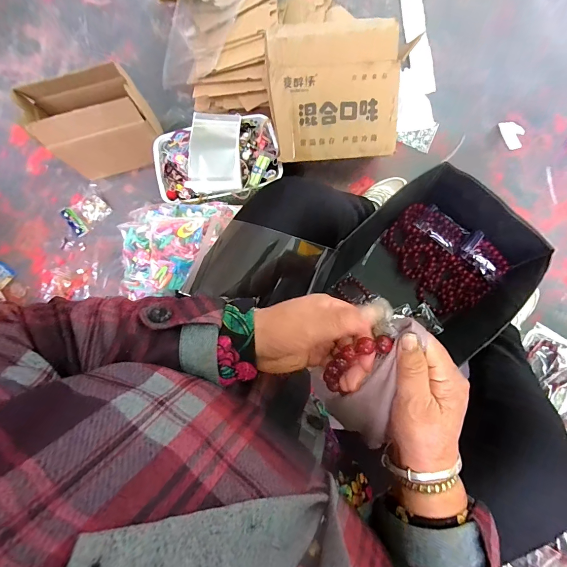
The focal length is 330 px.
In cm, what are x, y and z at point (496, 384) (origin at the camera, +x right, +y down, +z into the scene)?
(32.8, 15.5, 49.4)

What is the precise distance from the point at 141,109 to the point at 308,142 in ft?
1.235

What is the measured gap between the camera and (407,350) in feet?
0.851

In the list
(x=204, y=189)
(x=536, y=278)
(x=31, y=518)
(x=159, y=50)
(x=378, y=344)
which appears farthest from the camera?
(x=159, y=50)

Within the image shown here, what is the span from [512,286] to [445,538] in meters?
0.568

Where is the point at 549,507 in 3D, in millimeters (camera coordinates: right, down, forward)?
(316, 265, 383)

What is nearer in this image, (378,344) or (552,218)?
(378,344)

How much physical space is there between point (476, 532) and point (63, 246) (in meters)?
0.991

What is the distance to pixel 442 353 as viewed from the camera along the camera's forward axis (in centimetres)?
26.1

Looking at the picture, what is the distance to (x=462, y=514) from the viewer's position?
252 millimetres

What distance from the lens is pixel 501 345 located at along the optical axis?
57.7cm

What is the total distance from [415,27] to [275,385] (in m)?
1.139

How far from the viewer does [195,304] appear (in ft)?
0.910

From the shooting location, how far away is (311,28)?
25.57 inches

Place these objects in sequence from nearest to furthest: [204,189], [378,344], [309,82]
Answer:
[378,344]
[309,82]
[204,189]

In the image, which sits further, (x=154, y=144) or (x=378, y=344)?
(x=154, y=144)

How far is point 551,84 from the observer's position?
922mm

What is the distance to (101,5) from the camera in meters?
1.016

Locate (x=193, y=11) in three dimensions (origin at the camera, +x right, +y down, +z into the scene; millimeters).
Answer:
(-248, -755, 896)

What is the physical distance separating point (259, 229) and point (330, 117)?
17.02 inches

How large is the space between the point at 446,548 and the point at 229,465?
0.177 m

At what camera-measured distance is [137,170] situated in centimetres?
89.9

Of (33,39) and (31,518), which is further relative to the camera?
(33,39)
